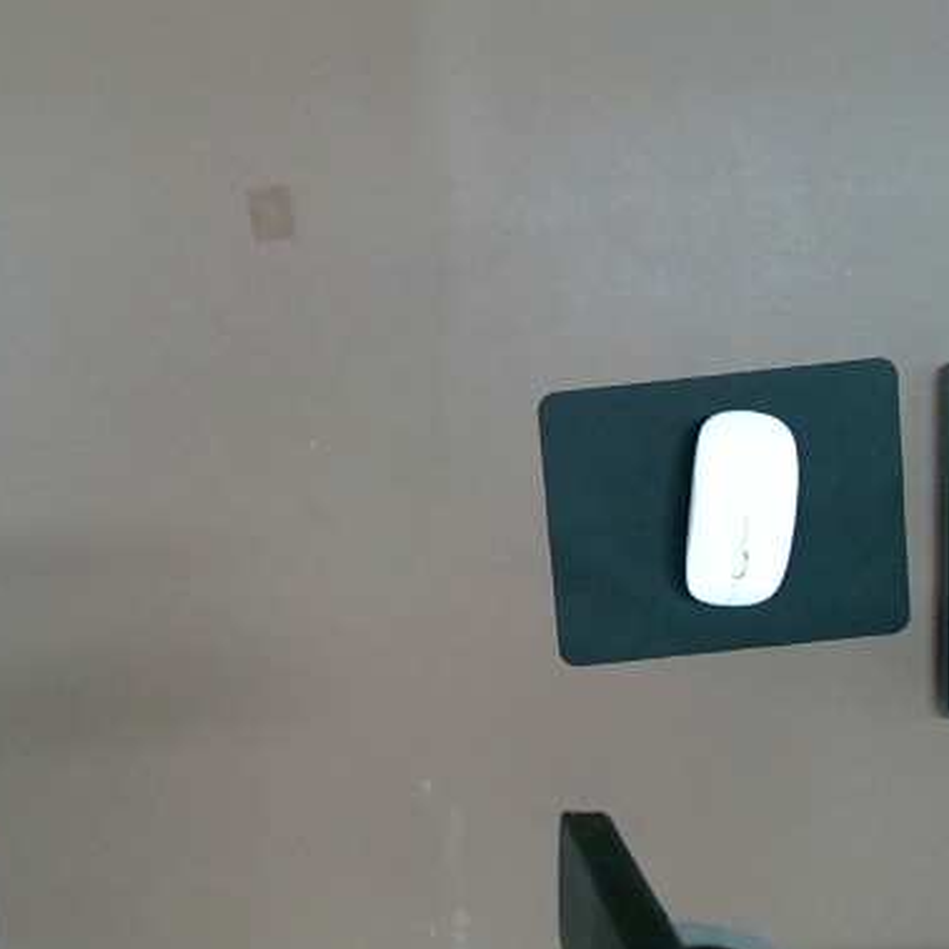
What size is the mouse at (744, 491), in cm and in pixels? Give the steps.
True span ≈ 11.1 cm
Opposite edges: (735, 604), (751, 412)
Span in the image = √((751 - 735)² + (604 - 412)²) = 193 px
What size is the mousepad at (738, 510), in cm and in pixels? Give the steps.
True span ≈ 20.6 cm
Opposite edges: (549, 531), (903, 493)
Span in the image = √((903 - 549)² + (531 - 493)²) = 356 px
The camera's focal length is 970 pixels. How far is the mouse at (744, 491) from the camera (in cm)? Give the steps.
Distance = focal length × true span / span in the image = 970 × 11.1 / 193 = 55.8 cm
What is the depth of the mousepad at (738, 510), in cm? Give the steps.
Distance = focal length × true span / span in the image = 970 × 20.6 / 356 = 56.1 cm
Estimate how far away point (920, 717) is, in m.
0.58
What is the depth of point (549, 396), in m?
0.56
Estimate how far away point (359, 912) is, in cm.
59.7
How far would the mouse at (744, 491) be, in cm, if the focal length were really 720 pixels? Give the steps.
Distance = focal length × true span / span in the image = 720 × 11.1 / 193 = 41.4 cm
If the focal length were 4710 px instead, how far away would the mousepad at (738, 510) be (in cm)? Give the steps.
Distance = focal length × true span / span in the image = 4710 × 20.6 / 356 = 272.5 cm
